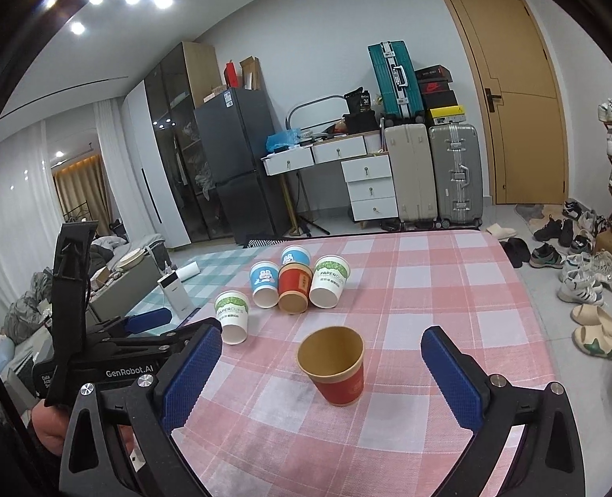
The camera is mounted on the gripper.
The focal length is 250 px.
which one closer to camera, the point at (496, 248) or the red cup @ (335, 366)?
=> red cup @ (335, 366)
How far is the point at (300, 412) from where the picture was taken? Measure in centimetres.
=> 26.4
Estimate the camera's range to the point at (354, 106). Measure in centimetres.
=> 158.4
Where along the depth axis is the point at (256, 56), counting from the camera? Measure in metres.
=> 1.995
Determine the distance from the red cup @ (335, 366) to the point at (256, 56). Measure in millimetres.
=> 2885
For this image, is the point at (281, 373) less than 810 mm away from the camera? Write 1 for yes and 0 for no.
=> 1
